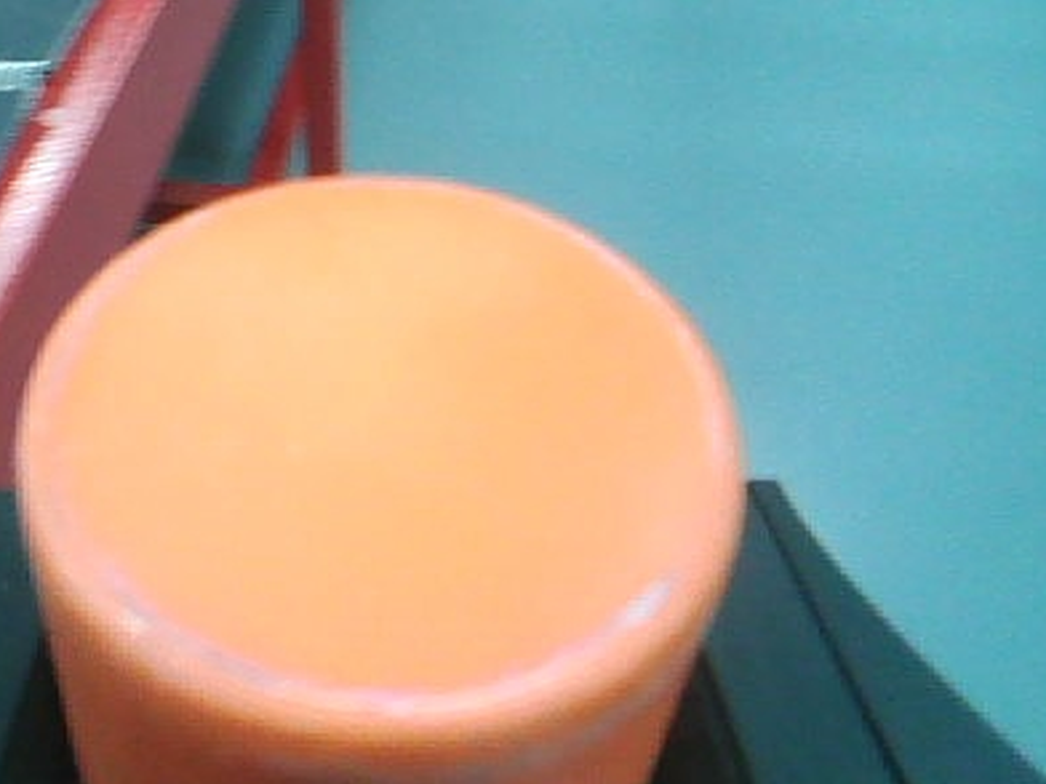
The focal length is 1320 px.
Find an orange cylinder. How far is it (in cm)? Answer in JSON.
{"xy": [377, 444], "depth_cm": 8.8}
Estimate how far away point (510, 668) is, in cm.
7.6
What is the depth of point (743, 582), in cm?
9.8
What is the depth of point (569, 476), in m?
0.086
